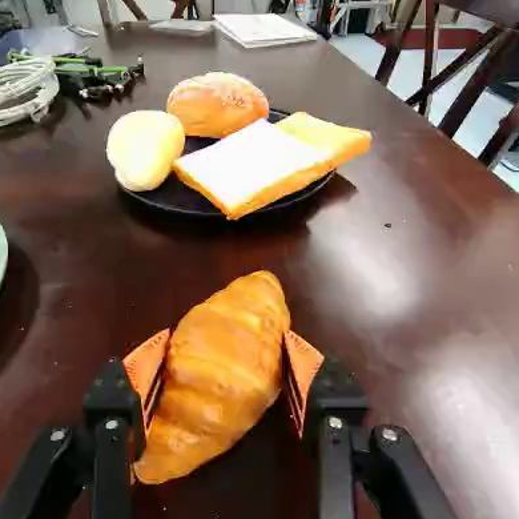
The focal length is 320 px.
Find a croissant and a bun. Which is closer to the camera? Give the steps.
Croissant: at (224, 357), depth ≈ 15.9 cm
Bun: at (147, 137), depth ≈ 30.2 cm
Depths: 15.9 < 30.2
Answer: croissant
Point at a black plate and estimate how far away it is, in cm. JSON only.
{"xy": [173, 197], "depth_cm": 30.8}
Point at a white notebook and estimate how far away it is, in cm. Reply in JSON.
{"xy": [253, 31], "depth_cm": 74.0}
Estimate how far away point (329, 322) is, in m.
0.223
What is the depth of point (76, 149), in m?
0.399
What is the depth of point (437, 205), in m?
0.311
